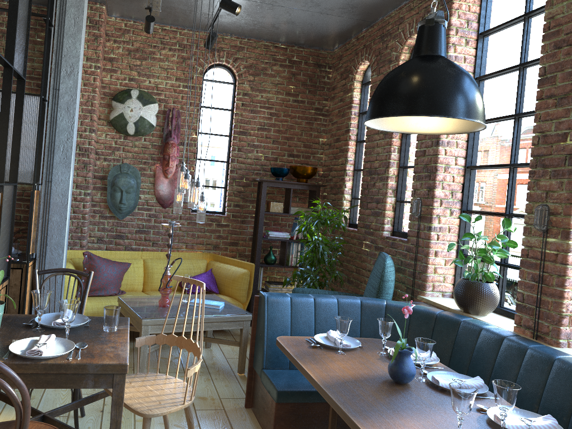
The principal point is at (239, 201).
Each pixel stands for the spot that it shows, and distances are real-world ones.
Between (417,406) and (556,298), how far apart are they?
1.15m

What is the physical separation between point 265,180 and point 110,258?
1868 millimetres

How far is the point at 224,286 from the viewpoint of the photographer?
5257 mm

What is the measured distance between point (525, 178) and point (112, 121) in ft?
13.1

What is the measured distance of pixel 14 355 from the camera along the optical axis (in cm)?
207

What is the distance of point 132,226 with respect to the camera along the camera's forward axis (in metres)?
5.57

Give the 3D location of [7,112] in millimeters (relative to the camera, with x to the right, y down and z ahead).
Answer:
(-1314, -506, 2790)

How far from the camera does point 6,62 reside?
2.66m

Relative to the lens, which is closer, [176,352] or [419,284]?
[419,284]

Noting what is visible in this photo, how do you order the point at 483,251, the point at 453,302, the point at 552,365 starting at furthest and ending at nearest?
the point at 453,302 > the point at 483,251 > the point at 552,365

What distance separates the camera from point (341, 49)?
19.0 ft

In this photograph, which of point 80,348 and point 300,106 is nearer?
point 80,348

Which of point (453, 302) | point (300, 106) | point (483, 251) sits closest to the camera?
point (483, 251)

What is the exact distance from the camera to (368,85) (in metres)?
5.31

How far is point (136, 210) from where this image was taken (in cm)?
558

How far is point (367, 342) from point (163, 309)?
66.6 inches

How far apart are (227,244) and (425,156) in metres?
2.64

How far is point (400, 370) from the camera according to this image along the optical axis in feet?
7.44

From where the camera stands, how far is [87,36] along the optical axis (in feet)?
16.6

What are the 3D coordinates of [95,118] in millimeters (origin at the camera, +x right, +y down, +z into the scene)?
(-1496, -868, 5106)

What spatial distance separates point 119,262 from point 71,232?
0.62 meters

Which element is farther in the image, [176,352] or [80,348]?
[176,352]

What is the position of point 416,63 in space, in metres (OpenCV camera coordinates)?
(0.76, -0.59, 2.11)
